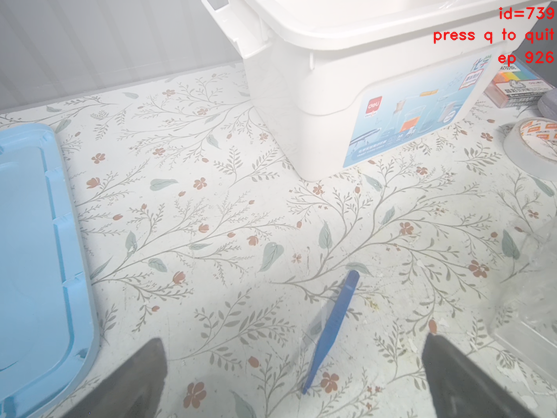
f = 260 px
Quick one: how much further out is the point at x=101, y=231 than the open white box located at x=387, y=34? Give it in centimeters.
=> 11.9 centimeters
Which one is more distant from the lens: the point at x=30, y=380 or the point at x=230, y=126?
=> the point at x=230, y=126
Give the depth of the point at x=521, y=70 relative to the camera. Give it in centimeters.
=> 41.9 centimeters
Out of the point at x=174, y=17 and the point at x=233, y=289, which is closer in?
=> the point at x=233, y=289
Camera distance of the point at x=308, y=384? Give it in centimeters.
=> 20.6 centimeters
